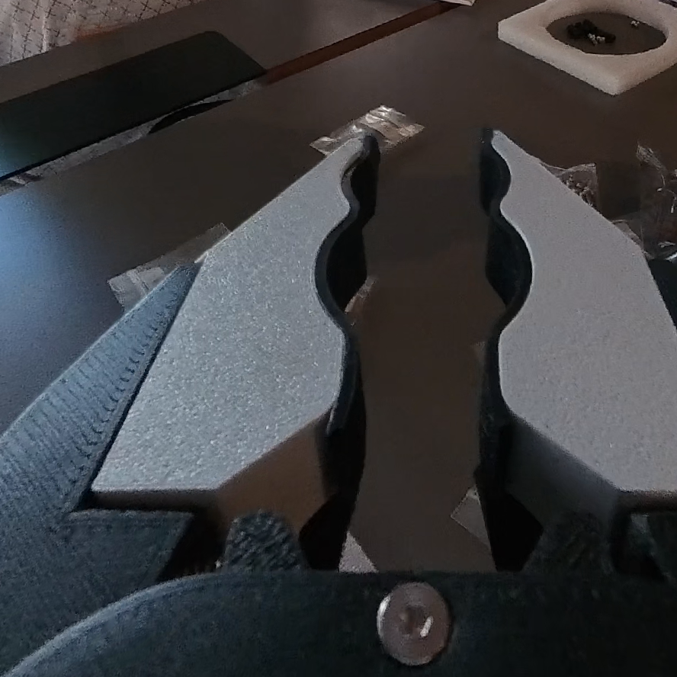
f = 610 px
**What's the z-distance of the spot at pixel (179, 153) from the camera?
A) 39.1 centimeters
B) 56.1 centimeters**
A) 39.1 centimeters

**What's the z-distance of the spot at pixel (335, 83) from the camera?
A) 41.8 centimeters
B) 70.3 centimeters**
A) 41.8 centimeters

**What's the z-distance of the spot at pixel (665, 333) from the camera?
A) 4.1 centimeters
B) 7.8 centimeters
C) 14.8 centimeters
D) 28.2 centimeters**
B) 7.8 centimeters

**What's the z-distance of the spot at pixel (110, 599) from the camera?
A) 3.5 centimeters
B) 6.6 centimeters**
B) 6.6 centimeters

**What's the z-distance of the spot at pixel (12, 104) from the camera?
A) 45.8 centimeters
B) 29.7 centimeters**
A) 45.8 centimeters

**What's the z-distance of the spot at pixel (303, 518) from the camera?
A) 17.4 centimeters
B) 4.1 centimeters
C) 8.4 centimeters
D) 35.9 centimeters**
C) 8.4 centimeters

